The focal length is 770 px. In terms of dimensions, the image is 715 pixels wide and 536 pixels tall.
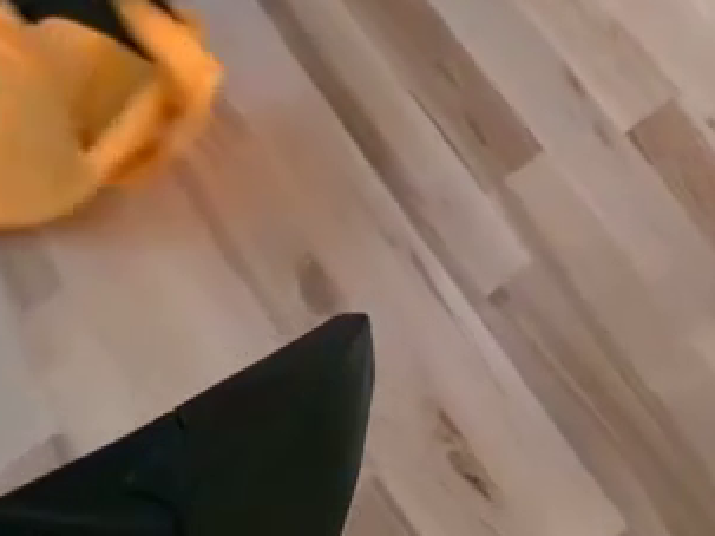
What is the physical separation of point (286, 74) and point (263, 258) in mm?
116

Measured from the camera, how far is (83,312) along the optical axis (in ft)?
1.591

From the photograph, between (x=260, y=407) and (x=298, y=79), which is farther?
(x=298, y=79)

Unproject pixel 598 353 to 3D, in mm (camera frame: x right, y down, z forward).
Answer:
(132, 48, 411)

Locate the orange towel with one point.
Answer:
(31, 131)

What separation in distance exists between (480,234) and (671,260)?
111mm

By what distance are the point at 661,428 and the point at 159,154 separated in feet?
0.999

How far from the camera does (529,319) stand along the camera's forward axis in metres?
0.423

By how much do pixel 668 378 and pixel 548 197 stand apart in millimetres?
123

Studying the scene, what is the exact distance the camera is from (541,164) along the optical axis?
0.438m

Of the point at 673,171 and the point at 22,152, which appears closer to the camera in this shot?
the point at 673,171

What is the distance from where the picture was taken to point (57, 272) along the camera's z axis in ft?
1.621

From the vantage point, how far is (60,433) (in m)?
0.473

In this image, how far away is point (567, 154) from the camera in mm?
436

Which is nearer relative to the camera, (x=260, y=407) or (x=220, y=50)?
(x=260, y=407)

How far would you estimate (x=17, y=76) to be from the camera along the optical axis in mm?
464

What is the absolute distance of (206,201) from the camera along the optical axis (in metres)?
0.482

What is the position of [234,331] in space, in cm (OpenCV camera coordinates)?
(-6.6, 3.5, 46.2)
